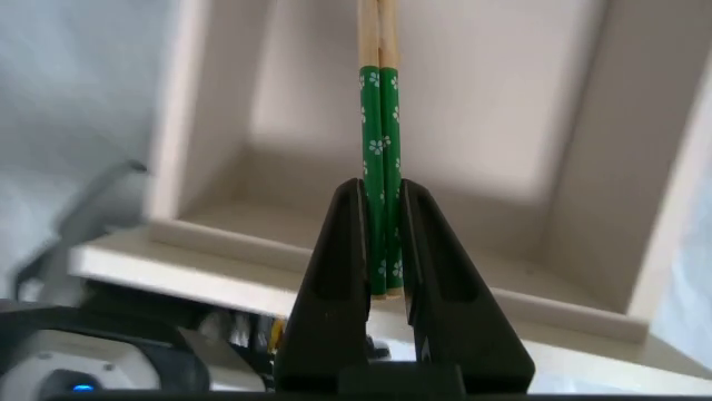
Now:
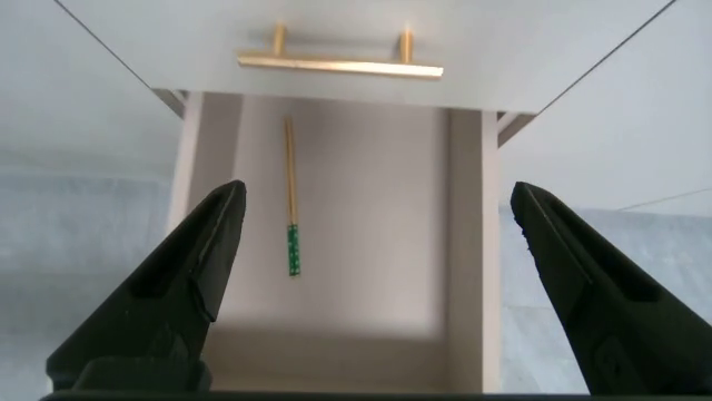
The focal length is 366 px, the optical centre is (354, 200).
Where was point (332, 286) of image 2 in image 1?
[413, 115]
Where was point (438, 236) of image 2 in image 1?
[578, 66]
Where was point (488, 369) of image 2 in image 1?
[660, 242]
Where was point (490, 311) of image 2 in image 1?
[693, 159]
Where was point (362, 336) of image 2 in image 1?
[442, 186]
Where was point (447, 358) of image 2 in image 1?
[547, 228]
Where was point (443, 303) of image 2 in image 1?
[560, 159]
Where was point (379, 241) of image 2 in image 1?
[491, 60]
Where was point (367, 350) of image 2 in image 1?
[446, 203]
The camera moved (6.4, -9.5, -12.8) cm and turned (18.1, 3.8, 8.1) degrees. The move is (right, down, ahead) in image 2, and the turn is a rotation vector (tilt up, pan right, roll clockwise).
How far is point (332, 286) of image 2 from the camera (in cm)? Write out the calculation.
Same point in image 1: (413, 115)
Lens distortion: small
With the camera's turn undone = (413, 115) rotated by (-18.1, -3.8, -8.1) degrees = (383, 227)
Parallax in y = 227 - 286 = -59 px
Pixels from centre = 227 - 200 = 27 px
Depth = (focal length * move down - pixels from centre * move ahead) / parallax = (366 * (-9.5) - 27 * (-12.8)) / (-59) = (-3477 - (-345.6)) / (-59) = -3131.4 / (-59) = 53.1 cm
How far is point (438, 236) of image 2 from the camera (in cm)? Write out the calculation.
Same point in image 1: (578, 66)
Lens distortion: small
With the camera's turn undone = (578, 66) rotated by (-18.1, -3.8, -8.1) degrees = (521, 164)
Parallax in x = 521 - 438 = 83 px
Pixels from centre = 521 - 354 = 167 px
Depth = (focal length * move right - pixels from centre * move ahead) / parallax = (366 * 6.4 - 167 * (-12.8)) / 83 = (2342.4 - (-2137.6)) / 83 = 4480 / 83 = 54.0 cm
